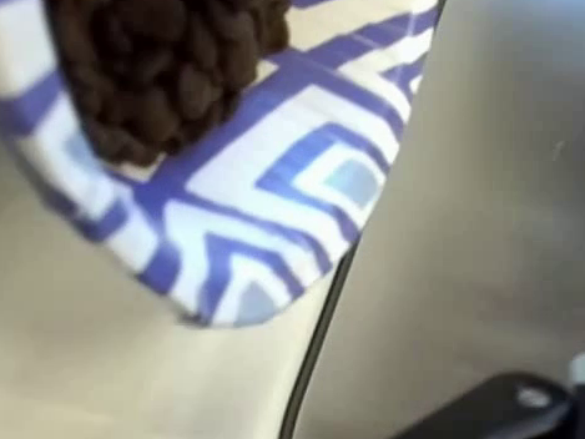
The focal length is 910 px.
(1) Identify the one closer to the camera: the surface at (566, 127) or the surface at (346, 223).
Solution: The surface at (346, 223)
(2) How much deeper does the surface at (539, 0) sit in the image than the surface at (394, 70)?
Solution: Roughly 11.9 centimetres
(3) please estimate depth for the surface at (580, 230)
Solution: Roughly 27.2 centimetres
